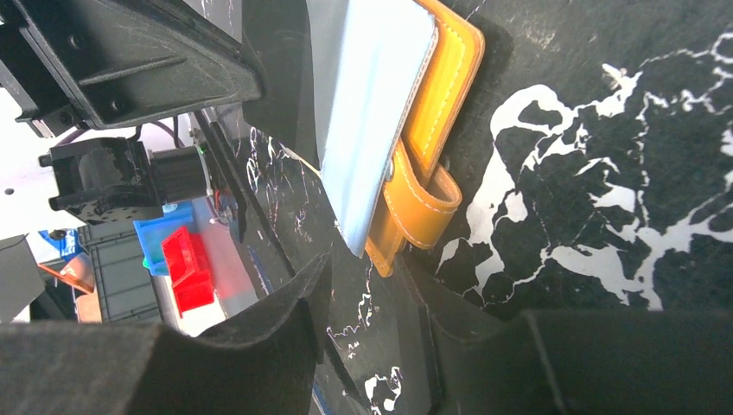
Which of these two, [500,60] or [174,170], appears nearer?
[500,60]

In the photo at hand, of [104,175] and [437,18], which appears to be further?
[104,175]

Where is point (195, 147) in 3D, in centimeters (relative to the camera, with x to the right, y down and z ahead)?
(-20.1, -7.5, 43.7)

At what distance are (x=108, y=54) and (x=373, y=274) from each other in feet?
0.515

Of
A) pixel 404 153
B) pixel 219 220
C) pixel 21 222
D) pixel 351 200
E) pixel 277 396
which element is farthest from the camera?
pixel 219 220

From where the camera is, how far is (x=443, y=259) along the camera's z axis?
0.131 metres

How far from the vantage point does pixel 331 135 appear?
0.156m

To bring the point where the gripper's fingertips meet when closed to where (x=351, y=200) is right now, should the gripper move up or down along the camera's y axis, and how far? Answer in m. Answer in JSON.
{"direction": "up", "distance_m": 0.023}

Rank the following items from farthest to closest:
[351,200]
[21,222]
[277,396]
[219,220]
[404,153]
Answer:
[219,220], [21,222], [351,200], [404,153], [277,396]

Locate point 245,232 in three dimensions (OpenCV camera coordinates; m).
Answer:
(-0.136, 0.023, 0.416)

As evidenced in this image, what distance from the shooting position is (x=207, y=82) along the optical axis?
17.4 cm

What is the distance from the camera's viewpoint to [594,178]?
3.16 inches

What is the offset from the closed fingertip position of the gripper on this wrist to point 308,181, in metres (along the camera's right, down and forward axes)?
(-0.032, -0.036, 0.069)

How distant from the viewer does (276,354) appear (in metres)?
0.053

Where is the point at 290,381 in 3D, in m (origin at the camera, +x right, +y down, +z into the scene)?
(-0.013, 0.028, 0.062)

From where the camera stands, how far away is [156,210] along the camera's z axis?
406mm

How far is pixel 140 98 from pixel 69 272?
2884 mm

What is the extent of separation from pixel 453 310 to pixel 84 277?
2984mm

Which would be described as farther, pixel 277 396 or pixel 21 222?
pixel 21 222

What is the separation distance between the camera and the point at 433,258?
0.447 feet

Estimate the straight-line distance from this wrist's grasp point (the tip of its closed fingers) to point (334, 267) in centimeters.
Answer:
7.2

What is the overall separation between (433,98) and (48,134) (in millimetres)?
174

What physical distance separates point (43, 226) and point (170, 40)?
0.314 meters

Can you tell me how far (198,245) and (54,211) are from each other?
47.0 cm

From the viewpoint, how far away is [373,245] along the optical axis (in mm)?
149

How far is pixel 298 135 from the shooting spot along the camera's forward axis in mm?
180

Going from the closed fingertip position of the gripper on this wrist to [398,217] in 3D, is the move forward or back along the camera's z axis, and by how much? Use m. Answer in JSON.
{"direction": "back", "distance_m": 0.028}
